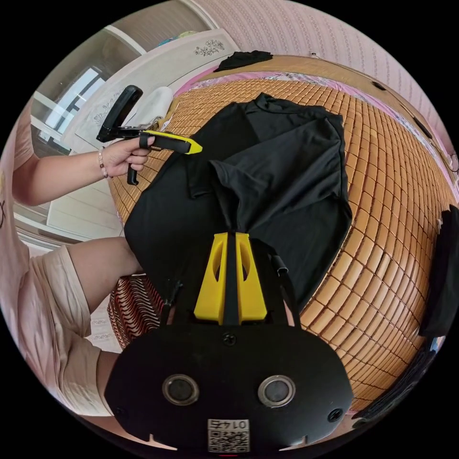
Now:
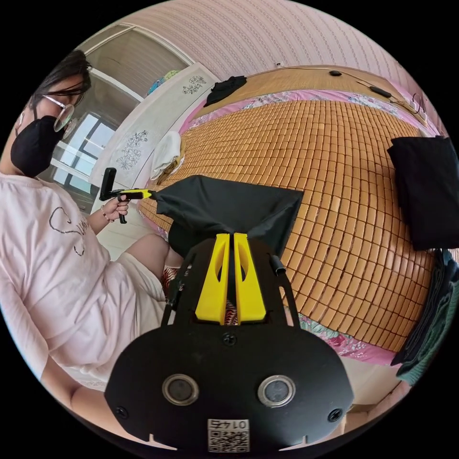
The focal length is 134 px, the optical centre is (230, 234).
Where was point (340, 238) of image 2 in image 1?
[373, 317]
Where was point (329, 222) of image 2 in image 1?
[371, 291]
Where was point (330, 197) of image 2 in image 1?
[382, 251]
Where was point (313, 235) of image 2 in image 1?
[346, 308]
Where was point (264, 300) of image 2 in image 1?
on the gripper
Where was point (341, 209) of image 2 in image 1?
[388, 273]
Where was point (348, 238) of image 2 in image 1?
[381, 317]
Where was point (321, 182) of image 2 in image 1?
[376, 220]
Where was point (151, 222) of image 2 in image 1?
[113, 201]
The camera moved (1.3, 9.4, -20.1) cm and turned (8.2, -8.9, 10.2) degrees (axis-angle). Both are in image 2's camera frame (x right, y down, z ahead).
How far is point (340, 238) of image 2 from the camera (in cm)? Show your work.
In image 1: (373, 317)
Lens distortion: too large to triangulate
Depth by eye: about 25.8 cm
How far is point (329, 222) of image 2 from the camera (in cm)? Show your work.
In image 1: (371, 291)
Lens distortion: too large to triangulate
Depth by eye: about 28.2 cm
